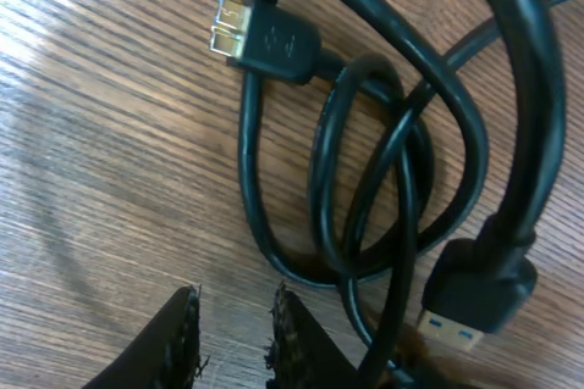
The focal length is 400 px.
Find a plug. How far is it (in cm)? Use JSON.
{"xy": [269, 42], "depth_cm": 9.8}
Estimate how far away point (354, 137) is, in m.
0.124
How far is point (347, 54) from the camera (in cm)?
11.8
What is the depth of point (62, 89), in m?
0.103
